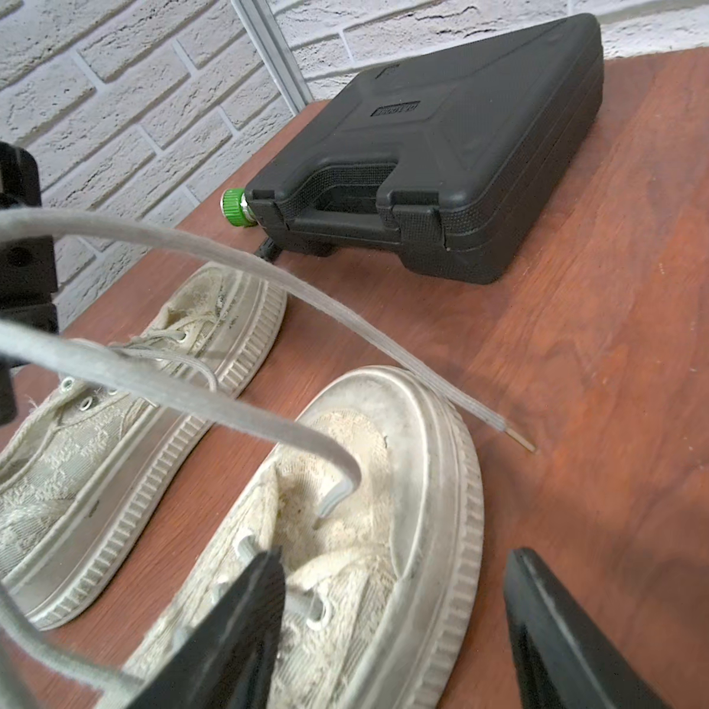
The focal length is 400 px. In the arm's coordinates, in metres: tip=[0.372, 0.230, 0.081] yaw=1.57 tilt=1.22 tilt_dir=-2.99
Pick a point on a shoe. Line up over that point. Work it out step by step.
Shoe: at (382, 572)
Spot straight below the gripper: (451, 611)
Error right in the picture ≈ -0.017 m
Error up in the picture ≈ 0.008 m
Picture right, in the arm's axes = (cos(yaw), sin(yaw)) = (cos(1.57), sin(1.57)) = (0.001, 1.000)
Picture up, in the arm's axes = (-sin(yaw), cos(yaw)) = (-1.000, 0.001)
Move = error right × picture right + error up × picture up = -0.017 × (0.001, 1.000) + 0.008 × (-1.000, 0.001) = (-0.008, -0.017) m
Target = tip + move = (0.372, 0.230) + (-0.008, -0.017) = (0.364, 0.213) m
Distance to move = √((-0.008)² + (-0.017)²) = 0.019 m
Lined up before the move (within 0.02 m)? 0.019 < 0.02, so yes
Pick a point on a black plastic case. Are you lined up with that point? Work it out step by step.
Black plastic case: at (422, 171)
Spot straight below the gripper: (451, 611)
Error right in the picture ≈ 0.011 m (measured parallel to the ground, though from here the point appears left of the landing spot)
Error up in the picture ≈ 0.192 m
Picture right, in the arm's axes = (cos(yaw), sin(yaw)) = (cos(1.57), sin(1.57)) = (0.001, 1.000)
Picture up, in the arm's axes = (-sin(yaw), cos(yaw)) = (-1.000, 0.001)
Move = error right × picture right + error up × picture up = 0.011 × (0.001, 1.000) + 0.192 × (-1.000, 0.001) = (-0.192, 0.011) m
Target = tip + move = (0.372, 0.230) + (-0.192, 0.011) = (0.180, 0.241) m
Distance to move = √((-0.192)² + 0.011²) = 0.192 m
Lined up (within 0.02 m)? 0.192 ≥ 0.02, so no
